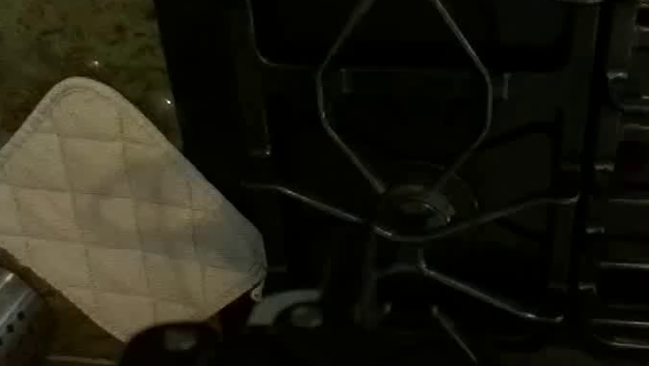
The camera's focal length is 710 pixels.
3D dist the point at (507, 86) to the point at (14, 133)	37cm
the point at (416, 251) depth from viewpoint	48cm
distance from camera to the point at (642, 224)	46cm
